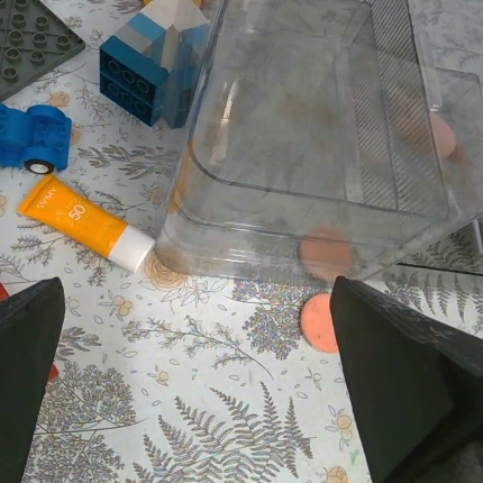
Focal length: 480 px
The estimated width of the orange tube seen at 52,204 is 3.4 cm.
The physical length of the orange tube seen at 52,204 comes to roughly 11.3 cm.
